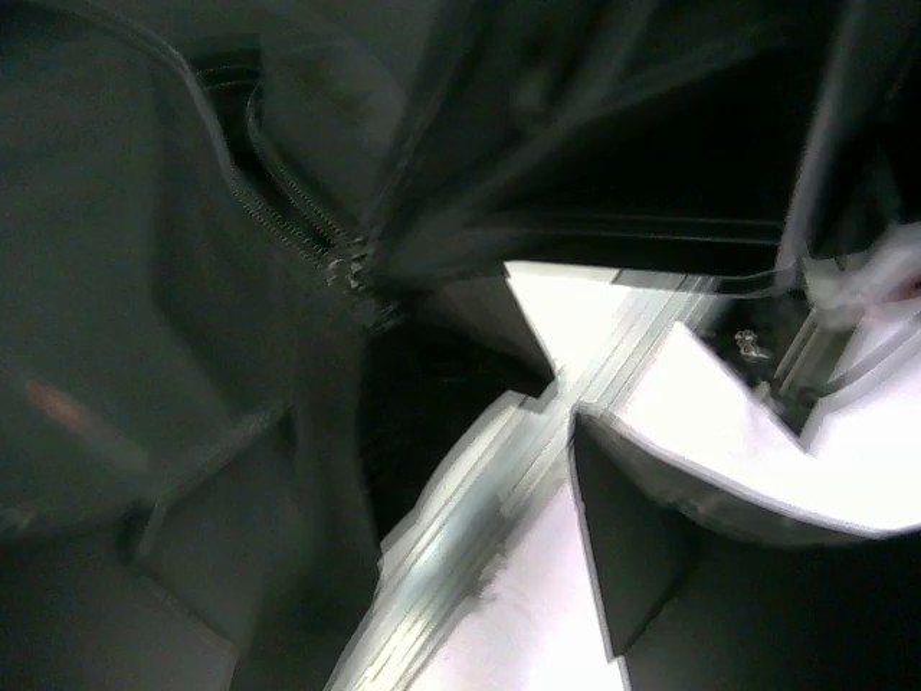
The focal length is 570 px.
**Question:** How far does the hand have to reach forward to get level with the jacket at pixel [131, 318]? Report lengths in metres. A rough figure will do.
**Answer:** Estimated 0.12m.

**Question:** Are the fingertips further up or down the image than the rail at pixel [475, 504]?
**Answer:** The fingertips are further up in the image.

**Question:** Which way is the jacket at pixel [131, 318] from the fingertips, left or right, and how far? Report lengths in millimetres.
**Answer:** It comes to 163mm to the left.

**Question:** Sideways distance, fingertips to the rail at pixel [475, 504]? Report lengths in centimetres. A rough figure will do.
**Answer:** 2cm to the right, roughly.

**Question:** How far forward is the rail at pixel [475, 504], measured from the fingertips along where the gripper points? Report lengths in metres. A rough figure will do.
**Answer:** Close to 0.06m.

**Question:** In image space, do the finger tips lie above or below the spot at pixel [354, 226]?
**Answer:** The finger tips appear below the spot at pixel [354, 226] in the camera image.

